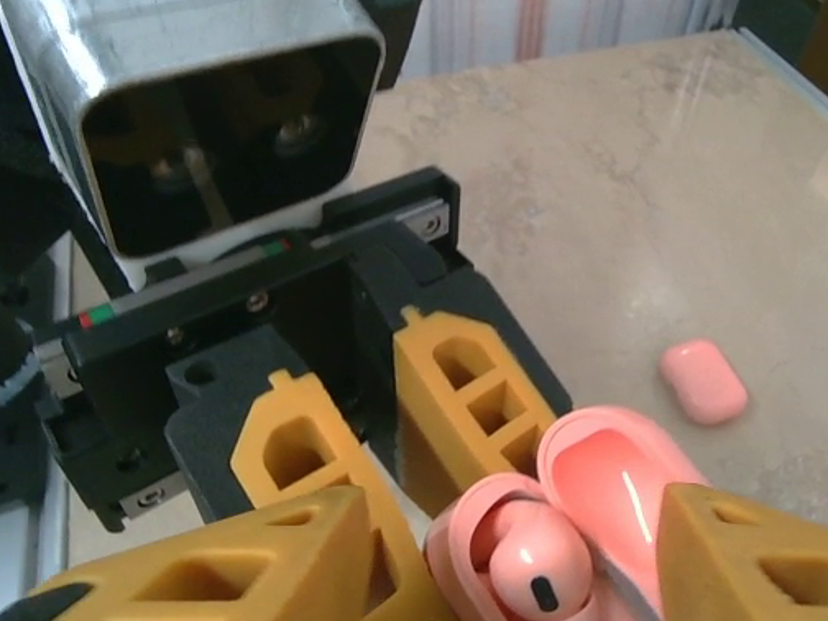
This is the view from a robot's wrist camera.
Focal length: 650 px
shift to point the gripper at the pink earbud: right by 0.4cm and down by 0.7cm
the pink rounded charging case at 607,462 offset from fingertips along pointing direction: 1.1cm
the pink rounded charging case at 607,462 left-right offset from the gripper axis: right by 1.5cm
